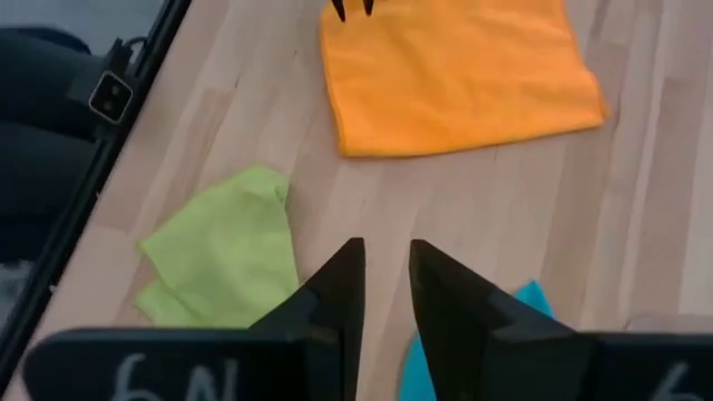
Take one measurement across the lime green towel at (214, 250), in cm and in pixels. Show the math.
Real size ≈ 14.5 cm
Endpoints: (149, 257), (291, 242)
Apparent size = √((291 − 149)² + (257 − 242)²) = 143 px
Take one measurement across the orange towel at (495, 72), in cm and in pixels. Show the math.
Real size ≈ 30.2 cm
Endpoints: (327, 80), (587, 69)
Apparent size = √((587 − 327)² + (80 − 69)²) = 260 px
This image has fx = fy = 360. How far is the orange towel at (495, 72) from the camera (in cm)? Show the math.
Distance from the camera = focal length × real size / apparent size = 360 × 30.2 / 260 = 41.8 cm
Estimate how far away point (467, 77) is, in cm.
41.2
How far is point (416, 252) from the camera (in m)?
0.099
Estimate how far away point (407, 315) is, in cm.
36.2
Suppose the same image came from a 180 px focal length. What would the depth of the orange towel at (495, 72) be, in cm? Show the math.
Distance from the camera = focal length × real size / apparent size = 180 × 30.2 / 260 = 20.9 cm
